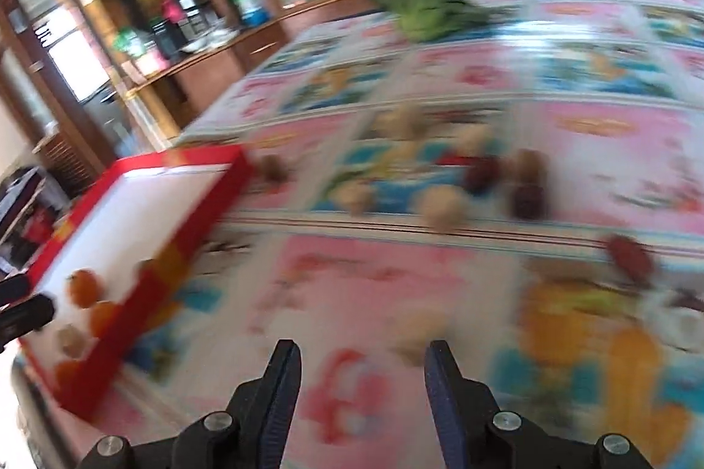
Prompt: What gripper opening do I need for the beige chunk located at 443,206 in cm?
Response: Approximately 2.7 centimeters.

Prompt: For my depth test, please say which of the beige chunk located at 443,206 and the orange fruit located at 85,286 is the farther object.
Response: The orange fruit is deeper.

